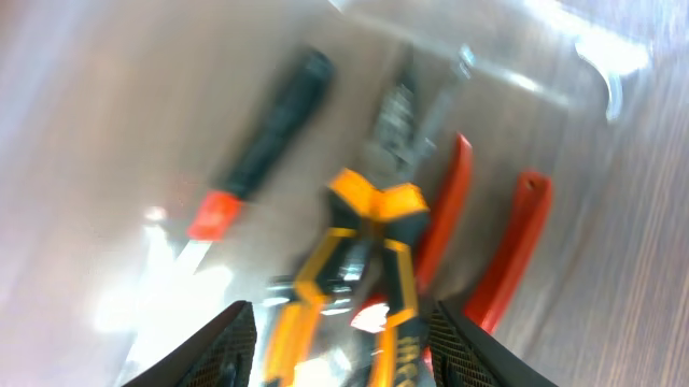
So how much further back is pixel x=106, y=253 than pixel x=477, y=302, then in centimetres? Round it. Approximately 3 centimetres.
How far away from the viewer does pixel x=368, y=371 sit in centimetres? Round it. Approximately 15 centimetres.
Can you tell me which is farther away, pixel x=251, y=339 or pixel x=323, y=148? Pixel x=323, y=148.
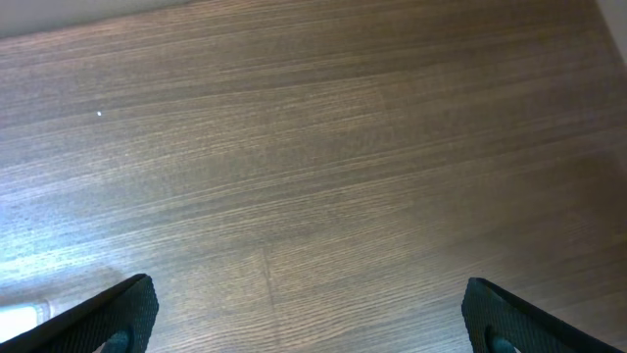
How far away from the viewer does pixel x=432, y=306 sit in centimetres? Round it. Approximately 32 centimetres.
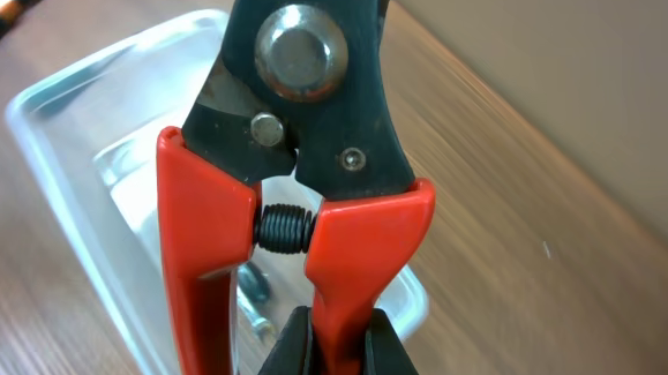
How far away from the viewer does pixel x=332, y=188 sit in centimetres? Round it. Approximately 7 centimetres.
